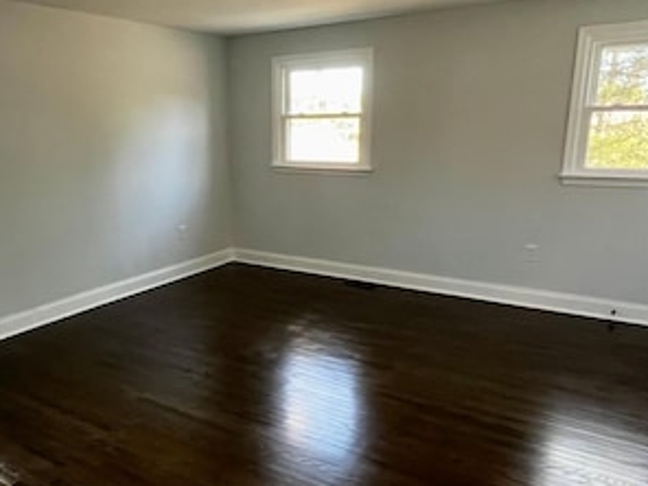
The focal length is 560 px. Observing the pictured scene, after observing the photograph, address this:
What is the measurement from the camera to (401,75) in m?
4.96

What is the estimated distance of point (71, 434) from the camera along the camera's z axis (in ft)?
8.69

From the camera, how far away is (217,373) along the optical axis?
3.41 metres

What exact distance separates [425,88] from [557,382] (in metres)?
2.61

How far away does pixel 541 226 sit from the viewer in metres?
4.68

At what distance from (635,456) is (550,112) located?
2.66 m

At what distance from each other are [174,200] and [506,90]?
10.0 ft

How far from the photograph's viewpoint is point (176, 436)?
2683mm

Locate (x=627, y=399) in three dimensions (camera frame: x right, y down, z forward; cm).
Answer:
(164, 87, 326)

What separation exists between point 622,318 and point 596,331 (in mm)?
349

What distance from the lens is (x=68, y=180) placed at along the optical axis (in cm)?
425

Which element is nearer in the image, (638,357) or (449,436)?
(449,436)

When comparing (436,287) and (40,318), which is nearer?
(40,318)

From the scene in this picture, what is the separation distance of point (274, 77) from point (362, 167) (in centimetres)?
127

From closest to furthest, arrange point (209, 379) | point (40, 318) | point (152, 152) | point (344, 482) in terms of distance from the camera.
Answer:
point (344, 482), point (209, 379), point (40, 318), point (152, 152)

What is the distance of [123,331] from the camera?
404cm

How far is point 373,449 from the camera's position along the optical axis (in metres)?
2.66

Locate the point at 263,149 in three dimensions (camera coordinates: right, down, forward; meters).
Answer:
(-0.67, -0.95, 5.79)

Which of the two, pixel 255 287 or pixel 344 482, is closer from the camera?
pixel 344 482

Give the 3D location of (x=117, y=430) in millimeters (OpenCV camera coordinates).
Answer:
(-1072, 961, 2710)

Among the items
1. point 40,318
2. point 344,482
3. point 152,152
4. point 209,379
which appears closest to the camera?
point 344,482

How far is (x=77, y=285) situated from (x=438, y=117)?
10.9ft

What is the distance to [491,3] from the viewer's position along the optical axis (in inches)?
177
